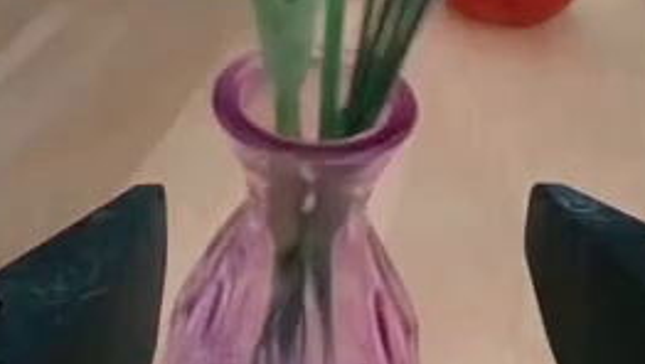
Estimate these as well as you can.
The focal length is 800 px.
vase (x, y) - (x=296, y=298)
